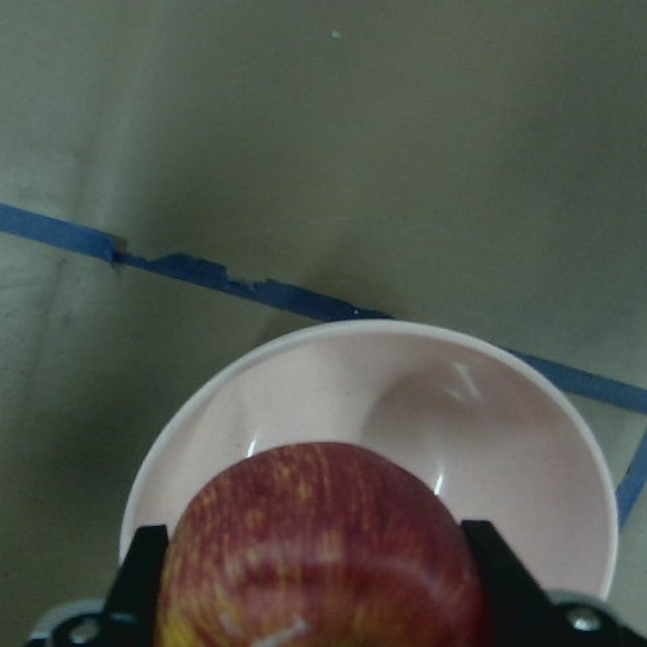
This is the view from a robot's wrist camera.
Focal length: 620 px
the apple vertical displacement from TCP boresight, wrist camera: Up by 2.1 centimetres.
